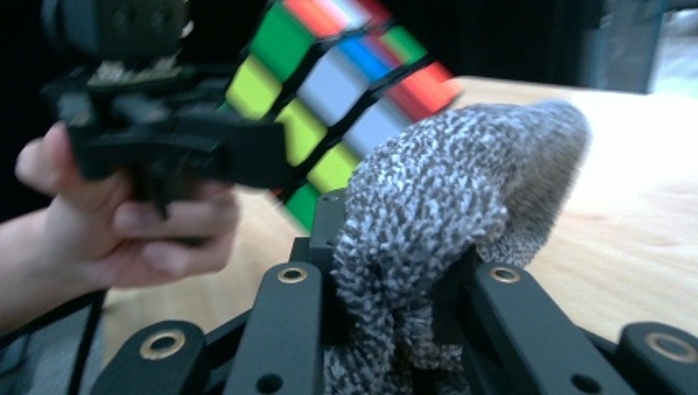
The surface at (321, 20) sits 9.8 centimeters from the camera.
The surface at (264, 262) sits 31.3 centimeters from the camera.
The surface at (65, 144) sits 13.2 centimeters from the camera.
